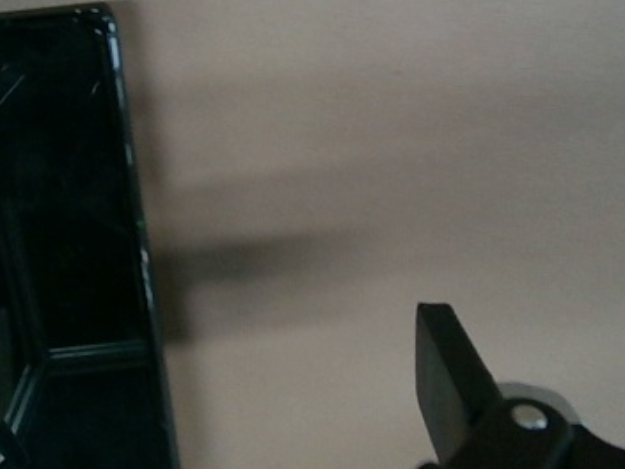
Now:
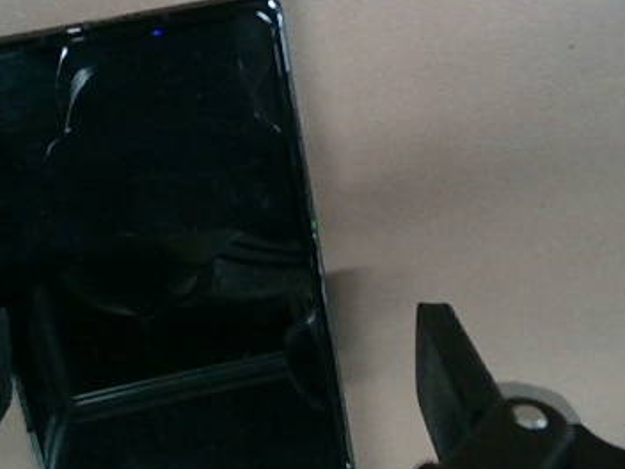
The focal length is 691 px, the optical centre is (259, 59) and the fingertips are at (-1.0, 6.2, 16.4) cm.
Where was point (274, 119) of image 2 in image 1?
[102, 115]
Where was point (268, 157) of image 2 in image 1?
[97, 149]
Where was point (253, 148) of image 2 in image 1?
[82, 140]
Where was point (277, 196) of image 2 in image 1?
[103, 184]
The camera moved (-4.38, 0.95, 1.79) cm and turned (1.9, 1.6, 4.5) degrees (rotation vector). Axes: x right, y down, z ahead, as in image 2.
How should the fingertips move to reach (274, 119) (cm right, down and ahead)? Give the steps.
In image 1: (102, 115)
Lens distortion: small
With the camera's turn undone = (102, 115) rotated by (-1.9, -1.6, -4.5) degrees = (87, 152)
Disparity in x = 87 - 274 = -187 px
Pixels from centre = 87 - 259 = -172 px
Depth = (focal length * move right - pixels from centre * move ahead) / disparity = (691 * (-4.38) - (-172) * 1.79) / (-187) = (-3026.58 - (-307.88)) / (-187) = -2718.7 / (-187) = 14.5 cm
Right of the camera = (x - centre x) * depth / focal length = (274 - 259) * 14.5 / 691 = 0.3 cm
Down from the camera = (y - centre y) * depth / focal length = (119 - 59) * 14.5 / 691 = 1.3 cm
Offset = (right, down, depth) - fingertips = (0.3, 1.3, 14.5) - (-1.0, 6.2, 16.4) = (1.3, -4.9, -1.9) cm
If I closed now, would that point be between the fingertips? no
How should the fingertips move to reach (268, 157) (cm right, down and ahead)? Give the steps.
In image 1: (97, 149)
Lens distortion: small
With the camera's turn undone = (97, 149) rotated by (-1.9, -1.6, -4.5) degrees = (84, 186)
Disparity in x = 84 - 268 = -184 px
Pixels from centre = 84 - 259 = -175 px
Depth = (focal length * move right - pixels from centre * move ahead) / disparity = (691 * (-4.38) - (-175) * 1.79) / (-184) = (-3026.58 - (-313.25)) / (-184) = -2713.33 / (-184) = 14.7 cm
Right of the camera = (x - centre x) * depth / focal length = (268 - 259) * 14.7 / 691 = 0.2 cm
Down from the camera = (y - centre y) * depth / focal length = (157 - 59) * 14.7 / 691 = 2.1 cm
Offset = (right, down, depth) - fingertips = (0.2, 2.1, 14.7) - (-1.0, 6.2, 16.4) = (1.2, -4.1, -1.7) cm
If I closed now, would that point be between the fingertips? no
